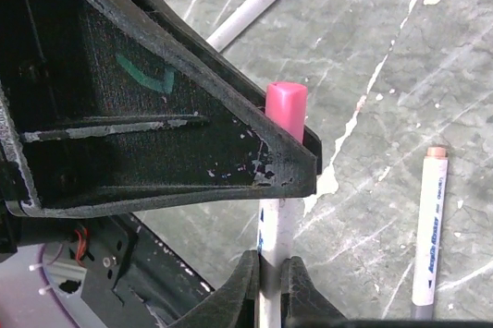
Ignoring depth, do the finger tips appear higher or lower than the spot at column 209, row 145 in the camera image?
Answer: lower
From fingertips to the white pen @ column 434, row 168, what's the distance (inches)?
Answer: 4.9 inches
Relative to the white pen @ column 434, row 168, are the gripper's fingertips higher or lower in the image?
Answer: lower
